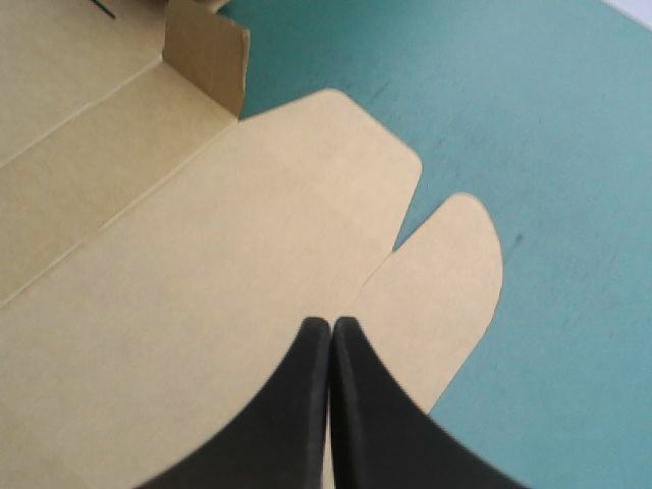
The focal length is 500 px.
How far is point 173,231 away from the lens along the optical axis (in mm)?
406

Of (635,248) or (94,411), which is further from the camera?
(635,248)

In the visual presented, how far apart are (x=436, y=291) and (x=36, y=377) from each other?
0.307 m

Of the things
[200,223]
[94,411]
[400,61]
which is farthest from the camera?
[400,61]

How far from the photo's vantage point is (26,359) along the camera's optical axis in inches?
13.92

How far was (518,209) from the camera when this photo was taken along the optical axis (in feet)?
1.541

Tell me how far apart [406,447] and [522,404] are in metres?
0.381

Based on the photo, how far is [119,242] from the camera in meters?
0.396

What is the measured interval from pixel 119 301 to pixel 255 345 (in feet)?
0.349

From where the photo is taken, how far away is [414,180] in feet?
1.522

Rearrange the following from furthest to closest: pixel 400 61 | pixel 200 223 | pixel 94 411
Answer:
pixel 400 61 > pixel 200 223 > pixel 94 411

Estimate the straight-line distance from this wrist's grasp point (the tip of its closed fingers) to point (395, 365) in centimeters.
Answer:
29.1

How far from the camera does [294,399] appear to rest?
82 millimetres

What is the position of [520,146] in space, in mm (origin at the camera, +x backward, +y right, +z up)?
(-498, 192, 74)

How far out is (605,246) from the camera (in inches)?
18.48

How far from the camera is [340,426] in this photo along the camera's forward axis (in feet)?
0.300

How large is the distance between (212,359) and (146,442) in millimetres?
68

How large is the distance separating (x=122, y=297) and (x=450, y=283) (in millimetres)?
264

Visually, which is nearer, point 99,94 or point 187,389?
point 187,389

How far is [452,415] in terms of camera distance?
1.276ft

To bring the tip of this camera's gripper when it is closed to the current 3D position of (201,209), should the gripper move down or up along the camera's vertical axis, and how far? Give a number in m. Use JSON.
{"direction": "up", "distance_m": 0.042}

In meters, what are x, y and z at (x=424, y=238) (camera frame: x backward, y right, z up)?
(-0.442, 0.088, -0.016)

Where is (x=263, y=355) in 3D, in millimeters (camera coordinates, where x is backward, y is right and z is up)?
(-382, -46, -102)

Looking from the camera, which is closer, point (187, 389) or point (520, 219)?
point (187, 389)

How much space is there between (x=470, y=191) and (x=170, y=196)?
0.268 metres

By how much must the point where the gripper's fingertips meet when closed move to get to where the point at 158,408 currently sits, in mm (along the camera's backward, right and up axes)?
(-234, -118, -99)

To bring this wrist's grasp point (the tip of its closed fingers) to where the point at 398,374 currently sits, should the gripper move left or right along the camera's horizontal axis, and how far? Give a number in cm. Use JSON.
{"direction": "right", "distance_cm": 5.7}
